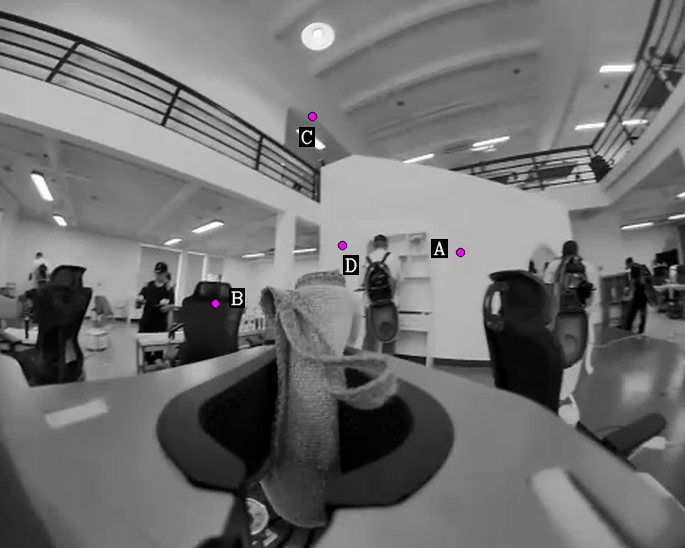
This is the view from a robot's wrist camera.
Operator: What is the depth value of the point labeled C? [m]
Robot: 4.14 m
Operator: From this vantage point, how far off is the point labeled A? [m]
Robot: 2.81 m
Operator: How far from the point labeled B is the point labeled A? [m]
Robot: 2.97 m
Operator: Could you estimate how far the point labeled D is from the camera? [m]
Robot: 3.70 m
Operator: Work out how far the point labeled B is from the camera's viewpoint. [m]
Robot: 1.59 m
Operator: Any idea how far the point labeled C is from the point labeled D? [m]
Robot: 3.24 m
